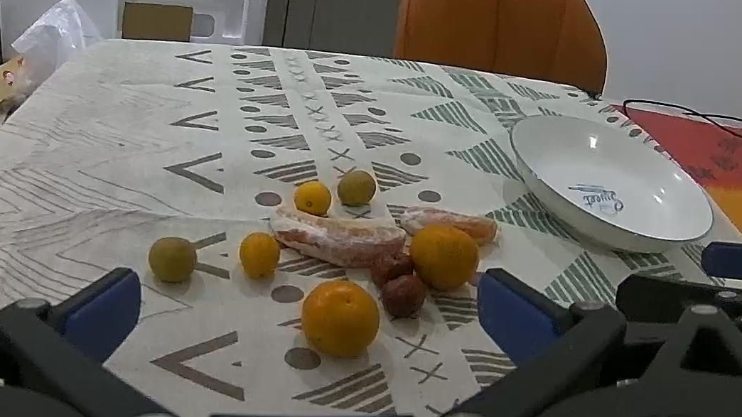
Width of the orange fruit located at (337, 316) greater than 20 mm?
Yes
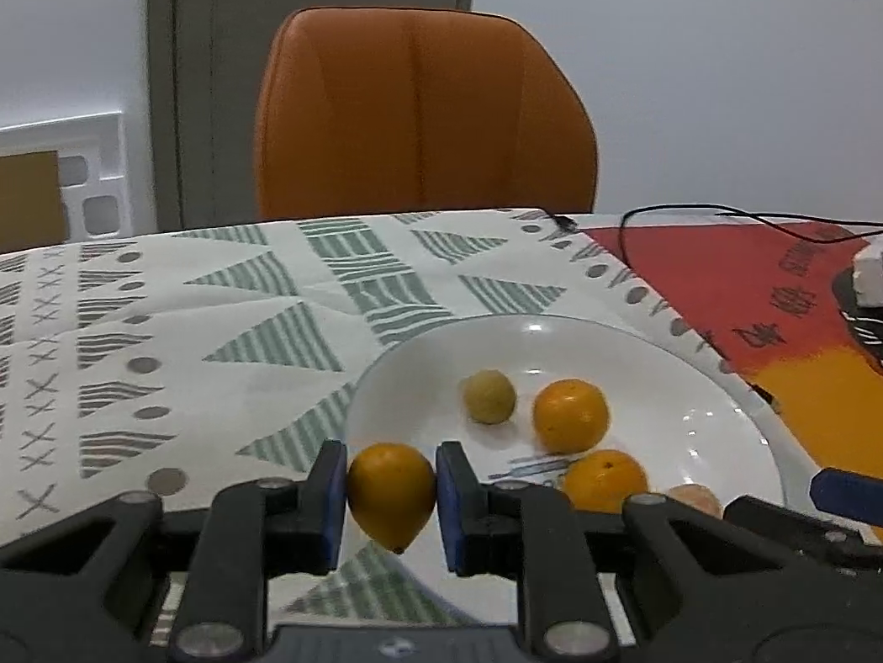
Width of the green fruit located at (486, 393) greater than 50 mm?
No
